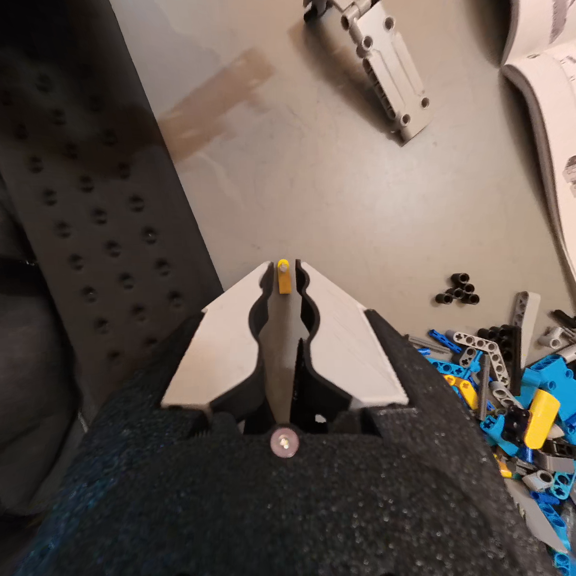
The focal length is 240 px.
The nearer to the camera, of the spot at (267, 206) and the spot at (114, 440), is the spot at (114, 440).
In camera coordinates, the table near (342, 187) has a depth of 7 inches.
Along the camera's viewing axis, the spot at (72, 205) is 6 inches out.
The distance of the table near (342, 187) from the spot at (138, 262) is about 6 inches.
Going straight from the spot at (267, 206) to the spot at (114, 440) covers 6 inches.
